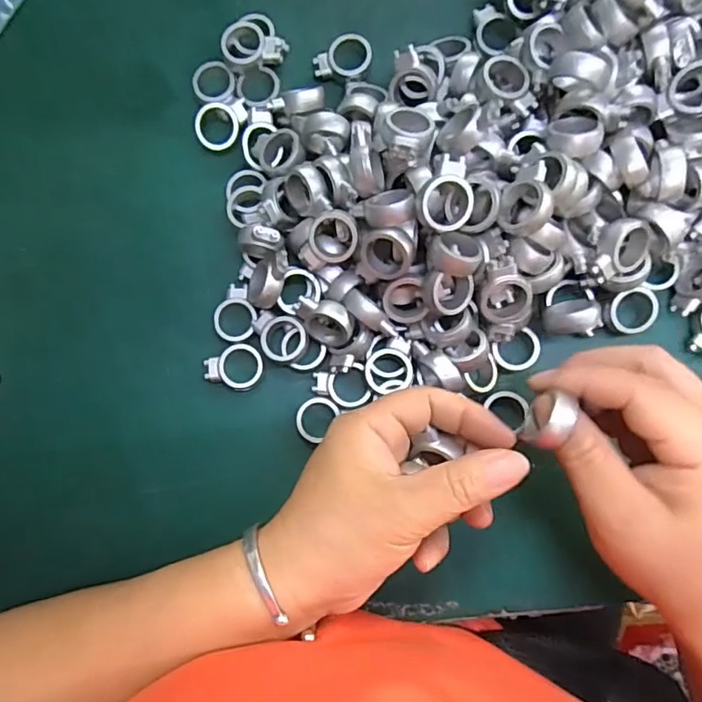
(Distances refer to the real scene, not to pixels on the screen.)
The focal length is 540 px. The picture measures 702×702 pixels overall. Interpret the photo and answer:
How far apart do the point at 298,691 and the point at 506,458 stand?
0.12 metres

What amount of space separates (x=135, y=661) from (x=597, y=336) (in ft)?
0.94

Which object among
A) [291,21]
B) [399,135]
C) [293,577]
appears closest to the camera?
[293,577]

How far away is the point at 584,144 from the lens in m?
0.28

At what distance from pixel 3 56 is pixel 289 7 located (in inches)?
7.11

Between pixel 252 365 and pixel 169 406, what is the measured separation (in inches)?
2.28

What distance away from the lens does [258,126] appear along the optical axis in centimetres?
31.6

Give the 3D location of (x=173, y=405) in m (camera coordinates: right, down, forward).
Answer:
(-0.107, 0.033, 0.312)

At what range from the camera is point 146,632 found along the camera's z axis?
21.0 centimetres

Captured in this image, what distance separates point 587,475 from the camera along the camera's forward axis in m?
0.23

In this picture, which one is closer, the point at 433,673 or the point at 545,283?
the point at 433,673

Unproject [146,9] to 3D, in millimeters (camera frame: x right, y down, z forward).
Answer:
(-130, -211, 341)

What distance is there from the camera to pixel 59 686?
0.654 feet

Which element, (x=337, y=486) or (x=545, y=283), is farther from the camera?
(x=545, y=283)

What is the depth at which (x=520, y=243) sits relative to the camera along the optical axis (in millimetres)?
285

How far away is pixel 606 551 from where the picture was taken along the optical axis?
231 mm

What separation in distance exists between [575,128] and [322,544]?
0.23 meters

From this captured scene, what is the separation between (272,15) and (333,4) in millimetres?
38

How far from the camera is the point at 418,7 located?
1.143 feet

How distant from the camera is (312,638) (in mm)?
232

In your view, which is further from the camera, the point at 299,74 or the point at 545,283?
the point at 299,74

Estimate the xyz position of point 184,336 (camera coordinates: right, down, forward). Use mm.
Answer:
(-102, -8, 317)

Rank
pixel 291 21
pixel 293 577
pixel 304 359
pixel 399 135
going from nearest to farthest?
pixel 293 577 < pixel 399 135 < pixel 304 359 < pixel 291 21
